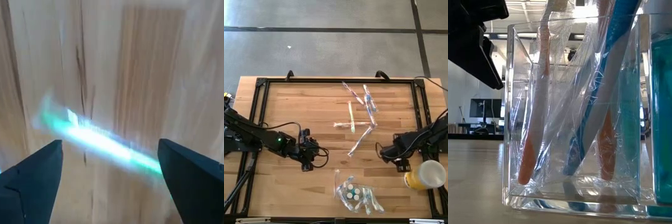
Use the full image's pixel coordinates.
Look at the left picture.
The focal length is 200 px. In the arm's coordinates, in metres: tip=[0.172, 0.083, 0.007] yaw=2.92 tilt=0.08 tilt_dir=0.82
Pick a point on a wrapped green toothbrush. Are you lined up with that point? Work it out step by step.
Wrapped green toothbrush: pixel (97, 140)
Going straight down, the gripper lands at: (113, 135)
Gap right in the image ≈ -0.010 m
Gap up in the image ≈ -0.003 m
Image right, in the arm's axes = (cos(yaw), sin(yaw)) = (cos(2.92), sin(2.92)) = (-0.976, 0.220)
Image up, in the arm's axes = (-sin(yaw), cos(yaw)) = (-0.220, -0.976)
Move = gap right · image right + gap up · image up = -0.010 · (-0.976, 0.220) + (-0.003) · (-0.220, -0.976) = (0.010, 0.001) m
Goal = tip + move = (0.172, 0.083) + (0.010, 0.001) = (0.182, 0.084) m
Length of the move = √(0.010² + 0.001²) = 0.010 m
Lined up (within 0.02 m)? 0.010 < 0.02, so yes
